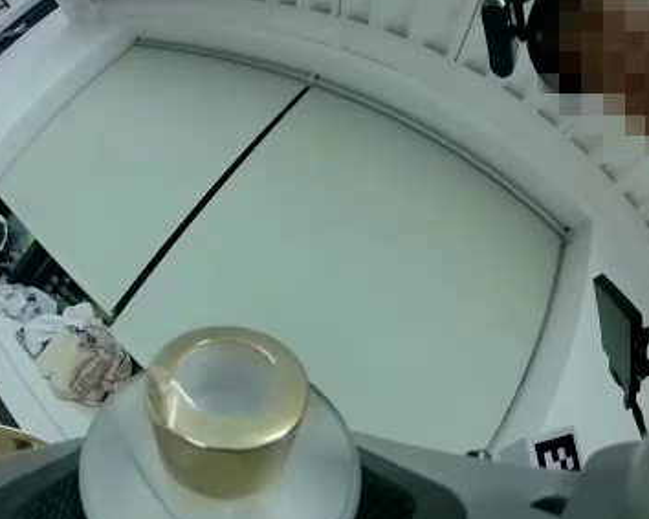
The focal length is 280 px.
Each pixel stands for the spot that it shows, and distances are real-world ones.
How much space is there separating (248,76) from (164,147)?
31.29 inches

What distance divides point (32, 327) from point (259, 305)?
1048mm

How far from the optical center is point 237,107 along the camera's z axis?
159.2 cm

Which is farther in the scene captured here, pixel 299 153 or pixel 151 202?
pixel 299 153

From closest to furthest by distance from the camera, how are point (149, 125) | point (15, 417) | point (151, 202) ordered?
point (15, 417) < point (151, 202) < point (149, 125)

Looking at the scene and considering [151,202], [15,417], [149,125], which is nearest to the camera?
[15,417]

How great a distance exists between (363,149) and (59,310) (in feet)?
6.682

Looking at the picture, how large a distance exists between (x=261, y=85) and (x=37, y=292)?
193.6cm

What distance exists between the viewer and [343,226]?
4.486 ft

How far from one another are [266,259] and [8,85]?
3.167 m

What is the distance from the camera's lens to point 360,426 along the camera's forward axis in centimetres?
104.7

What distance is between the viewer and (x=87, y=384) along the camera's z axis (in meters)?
0.731

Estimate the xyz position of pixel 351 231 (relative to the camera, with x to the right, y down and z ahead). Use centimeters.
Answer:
(12.5, -12.9, 136.2)

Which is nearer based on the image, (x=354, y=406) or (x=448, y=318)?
(x=354, y=406)

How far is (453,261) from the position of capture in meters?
1.388

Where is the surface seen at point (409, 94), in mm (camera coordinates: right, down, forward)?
(519, -916, 1550)

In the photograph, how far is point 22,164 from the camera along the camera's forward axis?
49.85 inches

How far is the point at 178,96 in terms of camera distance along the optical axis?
1.602 m

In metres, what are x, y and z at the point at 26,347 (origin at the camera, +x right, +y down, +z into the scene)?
(-1.239, 0.347, 0.680)

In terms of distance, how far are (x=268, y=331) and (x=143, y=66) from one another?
2304 mm

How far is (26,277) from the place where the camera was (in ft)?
3.508

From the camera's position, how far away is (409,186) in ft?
4.963

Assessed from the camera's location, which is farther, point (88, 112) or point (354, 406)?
point (88, 112)
